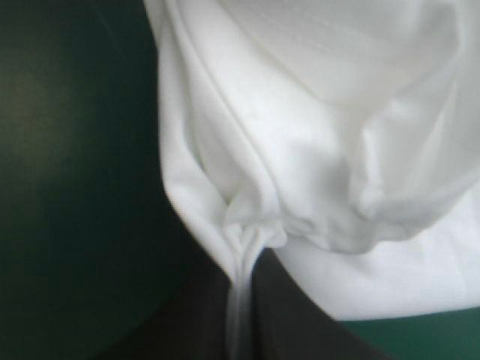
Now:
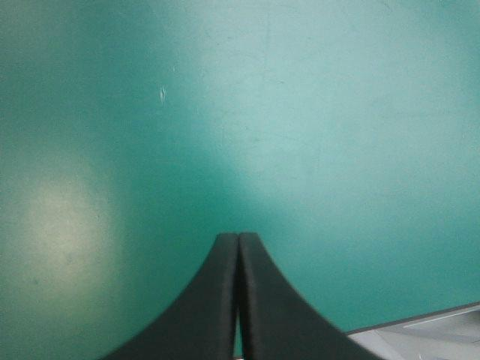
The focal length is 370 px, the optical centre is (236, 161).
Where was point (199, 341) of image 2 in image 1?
on the gripper
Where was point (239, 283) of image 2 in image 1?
on the gripper
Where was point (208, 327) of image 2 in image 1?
on the gripper
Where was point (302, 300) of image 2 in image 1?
on the gripper
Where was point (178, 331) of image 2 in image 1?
on the gripper
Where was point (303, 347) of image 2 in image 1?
on the gripper
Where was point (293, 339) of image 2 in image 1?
on the gripper
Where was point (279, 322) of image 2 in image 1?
on the gripper
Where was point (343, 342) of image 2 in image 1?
on the gripper
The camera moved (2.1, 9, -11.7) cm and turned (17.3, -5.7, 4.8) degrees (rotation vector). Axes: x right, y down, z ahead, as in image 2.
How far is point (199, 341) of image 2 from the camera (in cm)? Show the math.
Match in image 1: it moves with the camera, so can't triangulate
Estimated depth ≈ 6.3 cm
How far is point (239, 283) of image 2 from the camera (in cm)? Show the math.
Match in image 1: it moves with the camera, so can't triangulate
Estimated depth ≈ 9.7 cm
